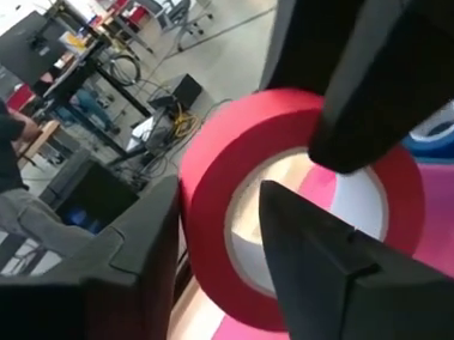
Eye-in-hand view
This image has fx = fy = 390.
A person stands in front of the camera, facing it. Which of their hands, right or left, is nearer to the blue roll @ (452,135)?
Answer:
Left.
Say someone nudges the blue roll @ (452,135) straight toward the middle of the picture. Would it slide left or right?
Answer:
Left.
